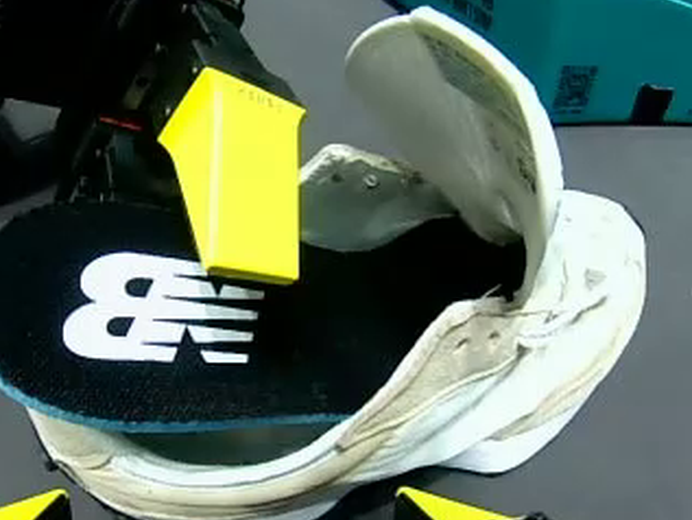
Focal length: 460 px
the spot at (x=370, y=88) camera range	13 centimeters
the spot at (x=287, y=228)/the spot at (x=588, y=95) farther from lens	The spot at (x=588, y=95)
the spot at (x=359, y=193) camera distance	16 centimeters
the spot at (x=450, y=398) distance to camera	12 centimeters
